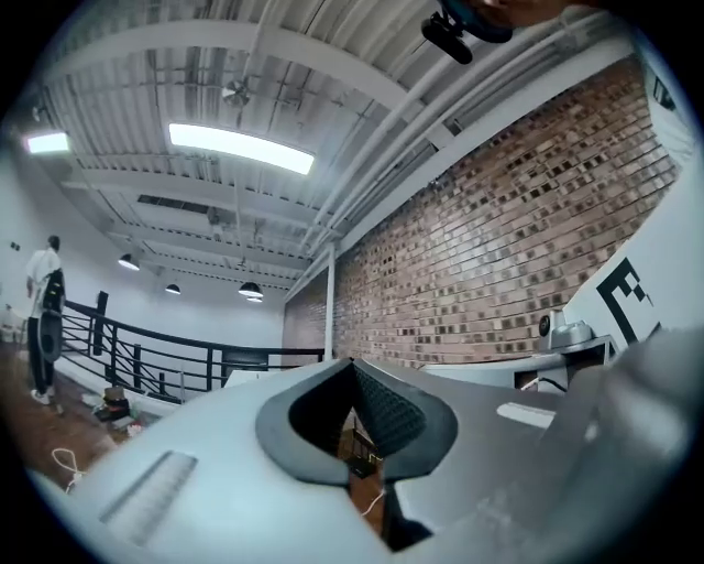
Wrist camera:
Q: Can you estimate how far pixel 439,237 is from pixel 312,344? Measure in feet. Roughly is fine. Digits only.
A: 10
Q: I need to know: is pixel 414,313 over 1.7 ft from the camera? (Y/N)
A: Y
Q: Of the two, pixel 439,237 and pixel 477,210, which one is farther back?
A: pixel 439,237
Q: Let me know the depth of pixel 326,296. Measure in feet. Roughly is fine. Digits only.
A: 9
